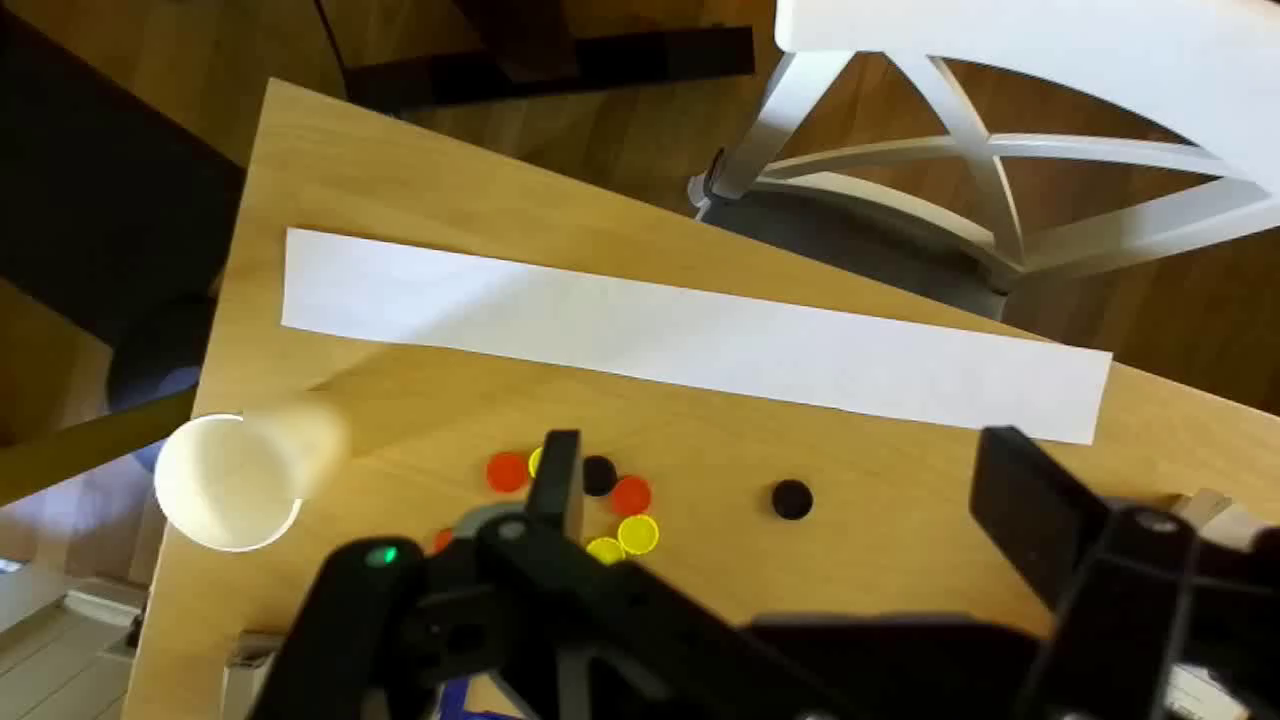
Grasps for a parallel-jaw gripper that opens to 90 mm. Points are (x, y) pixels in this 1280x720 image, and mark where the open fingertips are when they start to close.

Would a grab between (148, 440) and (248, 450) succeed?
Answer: Yes

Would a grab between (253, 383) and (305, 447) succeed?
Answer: No

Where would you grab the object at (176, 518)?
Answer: [[227, 392], [327, 490]]

